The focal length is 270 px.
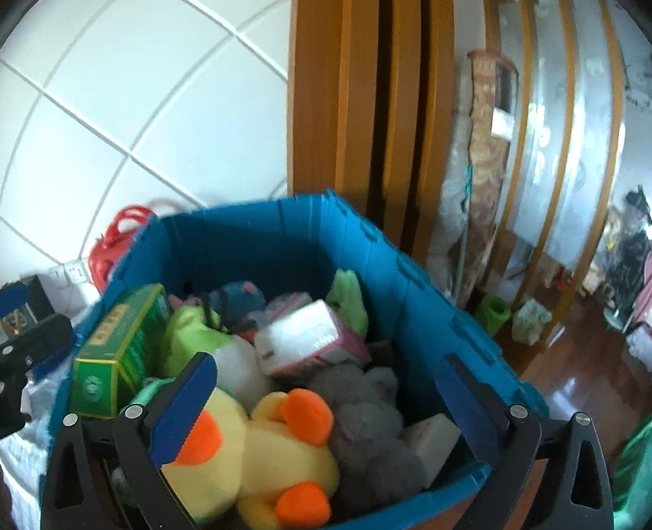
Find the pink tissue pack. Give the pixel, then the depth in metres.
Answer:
[310,338], 0.240 metres

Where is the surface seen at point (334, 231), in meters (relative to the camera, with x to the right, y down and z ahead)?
(0.017, -0.068, 0.529)

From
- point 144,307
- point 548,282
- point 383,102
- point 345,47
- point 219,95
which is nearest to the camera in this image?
point 144,307

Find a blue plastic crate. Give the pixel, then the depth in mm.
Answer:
[418, 285], 291 mm

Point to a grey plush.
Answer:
(366, 426)

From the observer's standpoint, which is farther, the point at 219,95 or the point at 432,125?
the point at 432,125

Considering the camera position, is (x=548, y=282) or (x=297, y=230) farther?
(x=548, y=282)

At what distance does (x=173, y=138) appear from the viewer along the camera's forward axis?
0.554 m

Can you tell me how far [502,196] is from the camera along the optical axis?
89.2 centimetres

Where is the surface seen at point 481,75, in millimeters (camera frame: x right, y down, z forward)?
(543, -675, 635)

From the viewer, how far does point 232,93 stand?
55.8cm

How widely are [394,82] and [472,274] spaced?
0.814m

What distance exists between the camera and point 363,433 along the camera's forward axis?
17.8 cm

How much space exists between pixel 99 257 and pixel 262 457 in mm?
641

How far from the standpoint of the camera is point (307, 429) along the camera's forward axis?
166 mm

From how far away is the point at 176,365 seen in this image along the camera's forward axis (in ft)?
0.712

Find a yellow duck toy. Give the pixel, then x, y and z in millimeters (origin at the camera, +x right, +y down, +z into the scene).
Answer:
[263,452], at (-43, 126, 143)

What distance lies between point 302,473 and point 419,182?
31.84 inches

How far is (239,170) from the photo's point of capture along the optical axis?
676mm

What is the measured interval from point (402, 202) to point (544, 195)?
27.09 inches

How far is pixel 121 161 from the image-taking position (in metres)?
0.513
